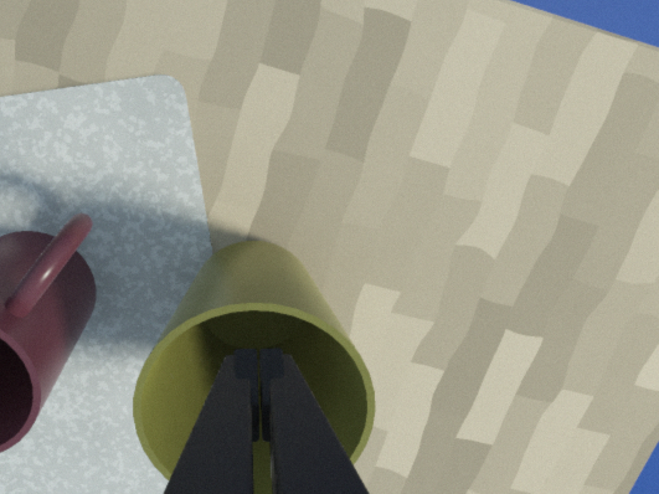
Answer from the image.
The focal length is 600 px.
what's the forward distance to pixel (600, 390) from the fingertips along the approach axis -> 0.146 metres
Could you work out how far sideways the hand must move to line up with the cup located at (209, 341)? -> Left: 0.022 metres
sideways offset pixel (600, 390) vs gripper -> Right: 0.197 metres
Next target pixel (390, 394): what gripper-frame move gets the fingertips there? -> Right: 0.078 metres, down: 0.121 metres, forward: 0.147 metres
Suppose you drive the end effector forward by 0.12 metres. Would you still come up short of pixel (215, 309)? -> No
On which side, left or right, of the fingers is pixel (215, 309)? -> Left
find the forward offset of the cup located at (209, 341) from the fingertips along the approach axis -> 0.136 metres
